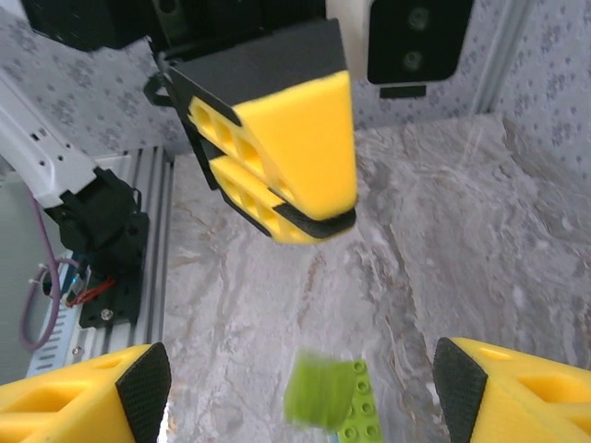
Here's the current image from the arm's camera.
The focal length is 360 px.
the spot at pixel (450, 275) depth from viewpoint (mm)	486
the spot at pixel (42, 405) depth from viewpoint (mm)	70
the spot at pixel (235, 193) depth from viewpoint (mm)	148
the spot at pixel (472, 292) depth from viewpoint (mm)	466
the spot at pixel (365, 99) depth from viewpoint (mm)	769
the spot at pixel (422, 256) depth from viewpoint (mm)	512
